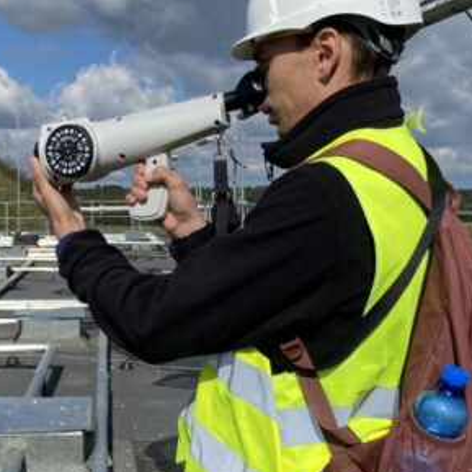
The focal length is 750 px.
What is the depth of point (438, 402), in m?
1.26
